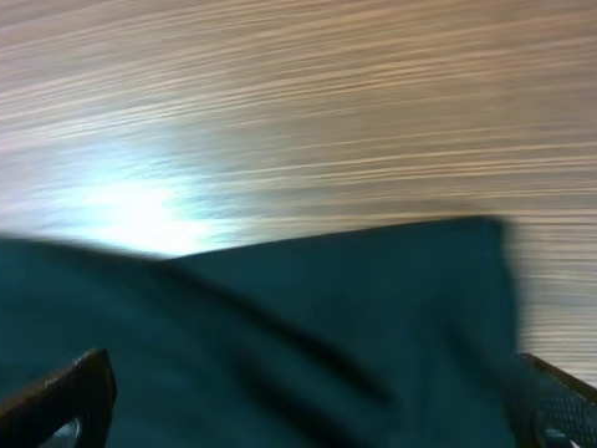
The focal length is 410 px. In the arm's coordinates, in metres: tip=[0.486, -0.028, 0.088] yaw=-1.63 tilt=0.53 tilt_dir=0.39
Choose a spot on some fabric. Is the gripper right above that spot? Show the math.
Fabric: pixel (330, 340)
Going straight down, the gripper lands at: (367, 306)
Error right in the image ≈ -0.018 m
Error up in the image ≈ -0.017 m
Image right, in the arm's axes = (cos(yaw), sin(yaw)) = (cos(-1.63), sin(-1.63)) = (-0.059, -0.998)
Image up, in the arm's axes = (-sin(yaw), cos(yaw)) = (0.998, -0.059)
Move = error right × image right + error up × image up = -0.018 × (-0.059, -0.998) + (-0.017) × (0.998, -0.059) = (-0.016, 0.019) m
New position = tip + move = (0.486, -0.028) + (-0.016, 0.019) = (0.470, -0.009) m
Distance to move = √((-0.016)² + 0.019²) = 0.025 m
Lined up (within 0.02 m)? 0.025 ≥ 0.02, so no
